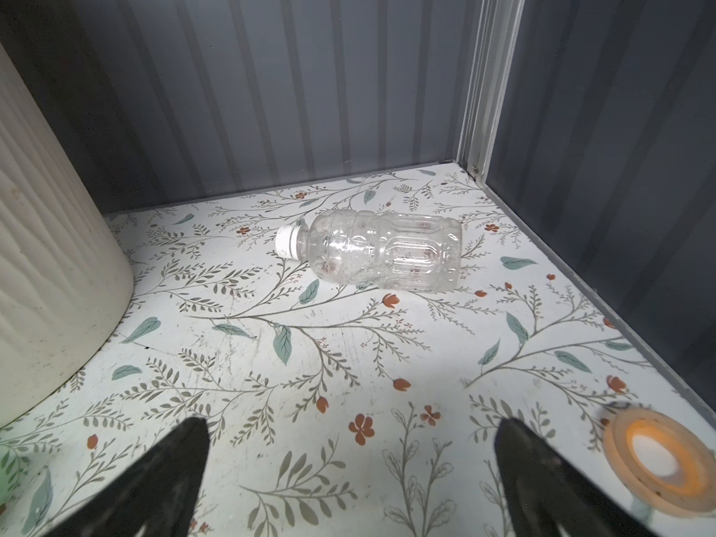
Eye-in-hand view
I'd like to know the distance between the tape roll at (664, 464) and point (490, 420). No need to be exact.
9 cm
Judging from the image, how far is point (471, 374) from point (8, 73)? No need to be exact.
37 cm
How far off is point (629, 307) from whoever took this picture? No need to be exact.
29 cm
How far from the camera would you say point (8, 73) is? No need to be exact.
19 cm
